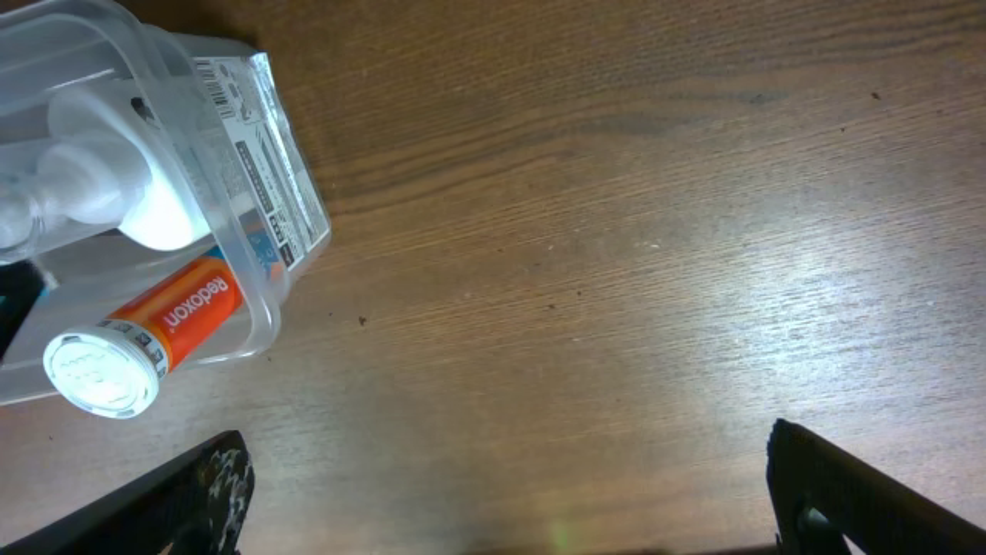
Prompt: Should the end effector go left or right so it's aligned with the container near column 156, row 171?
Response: left

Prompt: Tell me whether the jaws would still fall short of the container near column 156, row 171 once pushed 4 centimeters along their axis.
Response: yes

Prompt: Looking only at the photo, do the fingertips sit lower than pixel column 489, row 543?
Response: no

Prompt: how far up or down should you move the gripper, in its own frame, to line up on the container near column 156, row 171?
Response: up: 3.3 centimeters

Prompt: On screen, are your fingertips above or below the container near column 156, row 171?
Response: below

